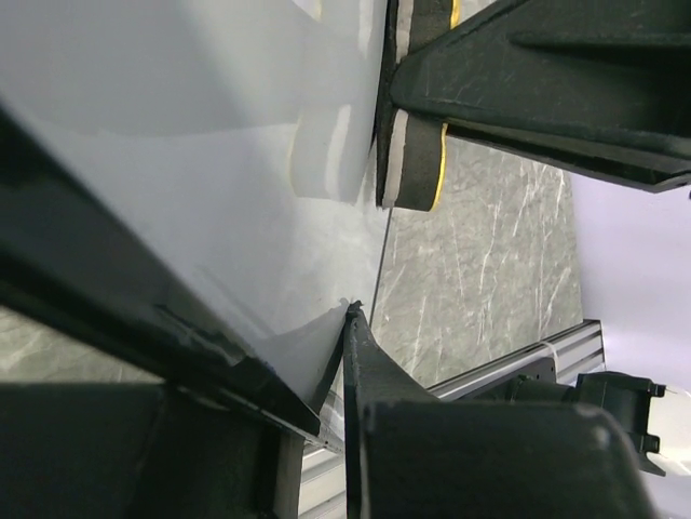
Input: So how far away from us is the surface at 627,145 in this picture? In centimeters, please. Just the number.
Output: 10.0
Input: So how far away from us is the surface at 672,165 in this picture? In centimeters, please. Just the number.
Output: 10.0
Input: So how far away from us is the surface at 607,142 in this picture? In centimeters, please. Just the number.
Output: 10.2
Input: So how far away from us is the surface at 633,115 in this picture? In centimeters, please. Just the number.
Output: 10.4
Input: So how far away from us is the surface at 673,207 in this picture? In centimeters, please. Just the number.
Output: 59.1
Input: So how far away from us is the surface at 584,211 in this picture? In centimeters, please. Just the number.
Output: 67.9
